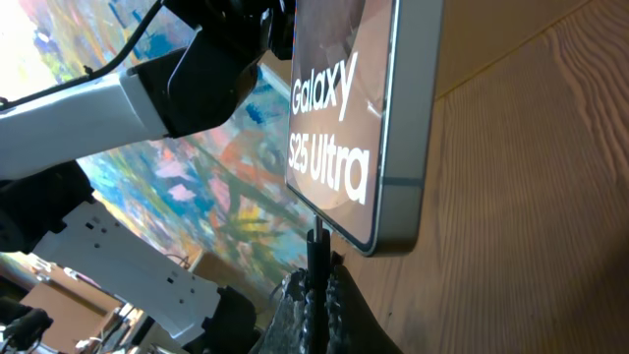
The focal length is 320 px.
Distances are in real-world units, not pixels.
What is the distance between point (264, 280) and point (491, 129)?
1.45 m

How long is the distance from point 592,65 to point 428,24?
513mm

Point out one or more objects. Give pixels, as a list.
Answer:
- charger [316, 250]

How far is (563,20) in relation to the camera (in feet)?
1.72

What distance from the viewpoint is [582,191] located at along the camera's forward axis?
0.31 m

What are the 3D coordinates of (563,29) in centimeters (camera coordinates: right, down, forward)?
(40.5, -23.5, 50.7)

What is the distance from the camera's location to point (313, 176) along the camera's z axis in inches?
3.31

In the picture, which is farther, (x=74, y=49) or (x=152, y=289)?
(x=74, y=49)

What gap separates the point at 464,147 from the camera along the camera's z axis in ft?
1.66

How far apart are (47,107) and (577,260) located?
1.471 ft

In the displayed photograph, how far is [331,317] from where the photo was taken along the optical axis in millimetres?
68

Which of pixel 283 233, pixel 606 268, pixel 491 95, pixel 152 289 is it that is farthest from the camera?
pixel 283 233

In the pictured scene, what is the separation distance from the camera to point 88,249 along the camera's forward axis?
1.095ft

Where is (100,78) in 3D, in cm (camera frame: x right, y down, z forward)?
(-15.9, -7.3, 23.9)

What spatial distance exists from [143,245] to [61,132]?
0.576 feet

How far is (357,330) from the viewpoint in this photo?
0.06m

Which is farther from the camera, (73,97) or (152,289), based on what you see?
(152,289)

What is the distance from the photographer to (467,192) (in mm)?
435
